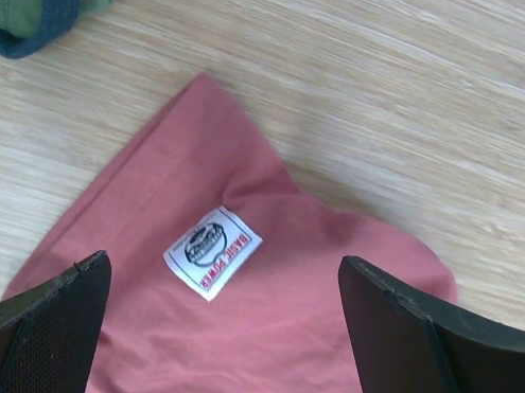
Input: The printed logo seen at <211, 250> on the left side of the tool? (yes/no)
Output: yes
Input: Measured only along the gripper's pointing direction, how far away from the fingertips is the printed logo seen at <211, 250>? Roughly is fine.
Output: approximately 5cm
